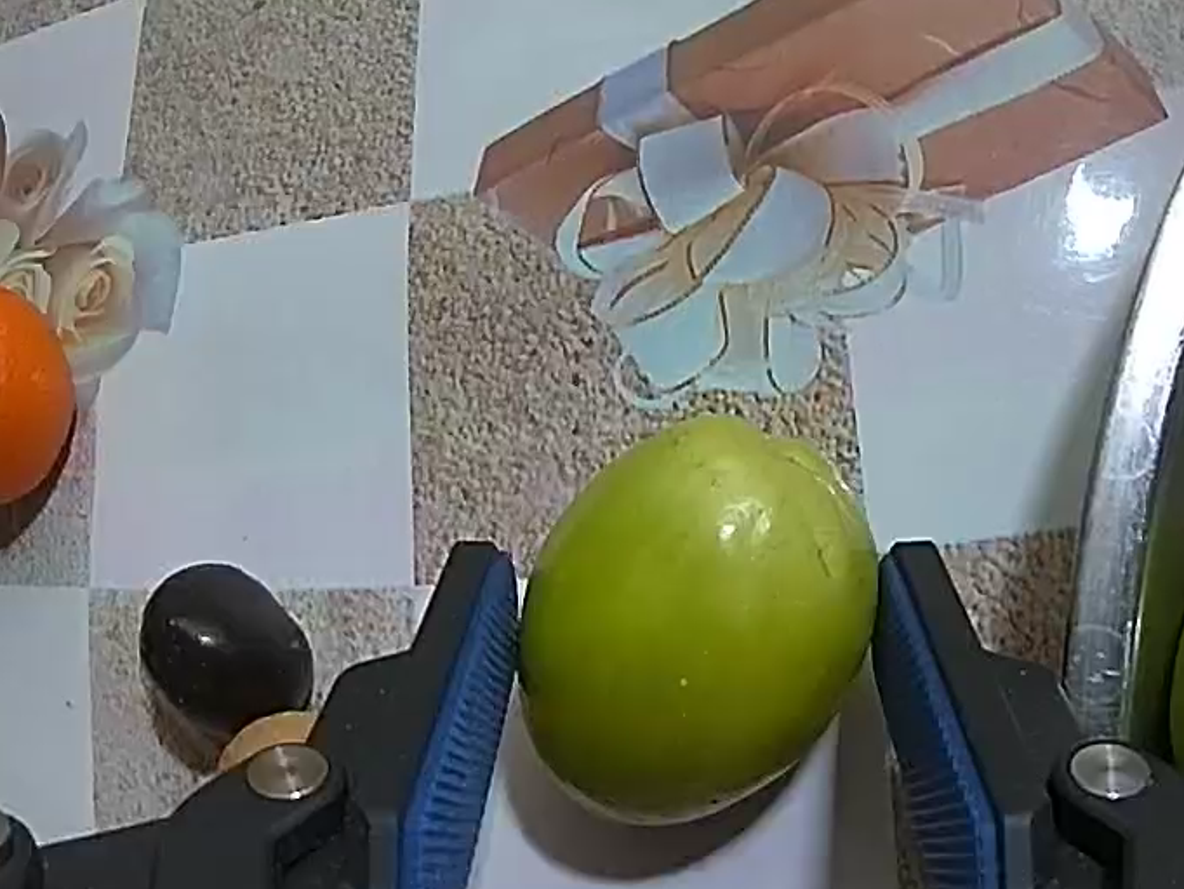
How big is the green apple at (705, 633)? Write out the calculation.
Real span: about 3.8 cm
Opposite edges: (563, 513), (823, 733)
Span in pixels = sqrt((823 - 563)^2 + (733 - 513)^2) = 341 px
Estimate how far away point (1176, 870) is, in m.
0.06
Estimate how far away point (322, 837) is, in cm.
7.1
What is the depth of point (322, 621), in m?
0.15
